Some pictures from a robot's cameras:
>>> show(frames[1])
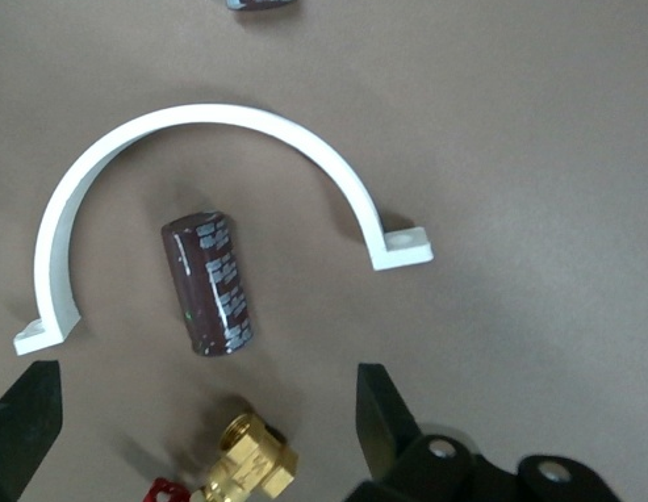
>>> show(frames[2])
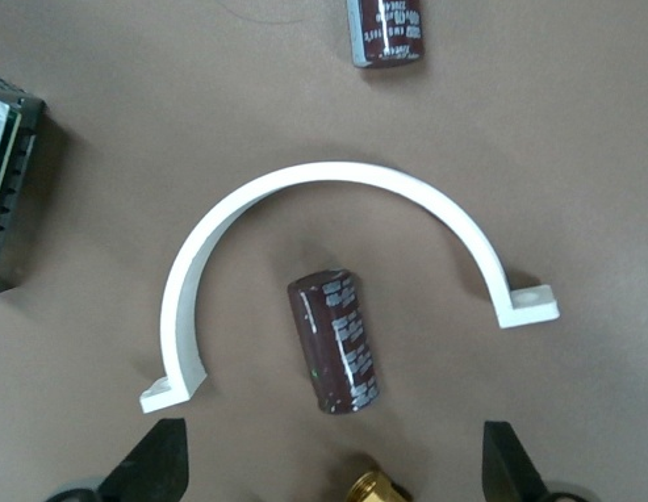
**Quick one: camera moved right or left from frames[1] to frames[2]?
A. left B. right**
A. left

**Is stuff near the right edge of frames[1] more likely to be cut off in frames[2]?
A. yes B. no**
A. yes

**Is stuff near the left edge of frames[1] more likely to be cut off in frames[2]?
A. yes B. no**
B. no

